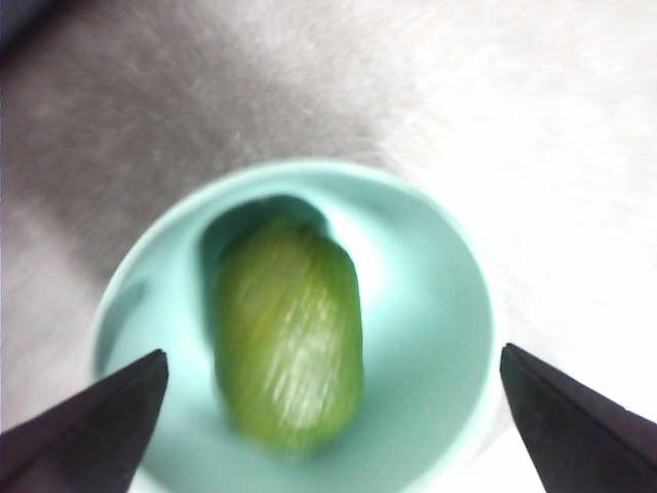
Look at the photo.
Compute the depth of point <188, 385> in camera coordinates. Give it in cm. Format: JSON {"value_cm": 16.9}
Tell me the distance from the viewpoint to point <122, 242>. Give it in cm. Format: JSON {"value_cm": 17.5}
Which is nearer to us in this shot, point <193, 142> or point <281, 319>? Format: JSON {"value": "point <281, 319>"}
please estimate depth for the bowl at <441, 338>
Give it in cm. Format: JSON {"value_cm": 16.8}
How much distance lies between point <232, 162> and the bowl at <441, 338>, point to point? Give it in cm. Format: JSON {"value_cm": 10.1}
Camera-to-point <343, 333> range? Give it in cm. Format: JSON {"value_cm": 14.8}
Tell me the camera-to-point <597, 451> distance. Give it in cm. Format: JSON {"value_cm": 8.3}
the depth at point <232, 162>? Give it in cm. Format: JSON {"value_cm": 17.7}
